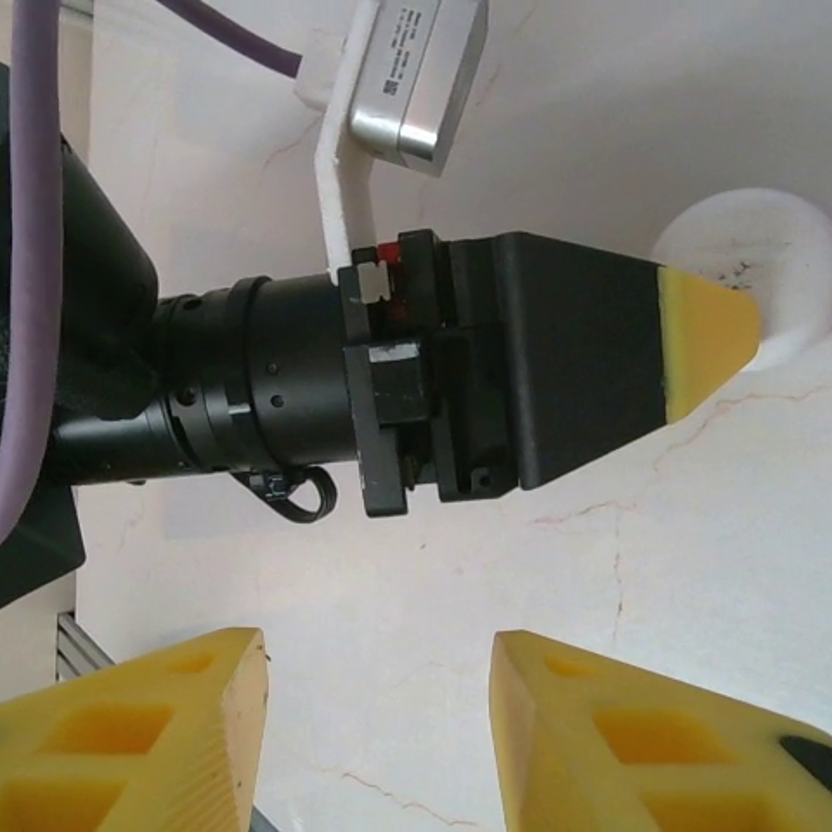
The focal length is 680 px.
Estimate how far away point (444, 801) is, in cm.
29.4
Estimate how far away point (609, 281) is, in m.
0.151
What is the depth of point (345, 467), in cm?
35.5
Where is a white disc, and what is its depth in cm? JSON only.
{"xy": [780, 243], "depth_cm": 18.4}
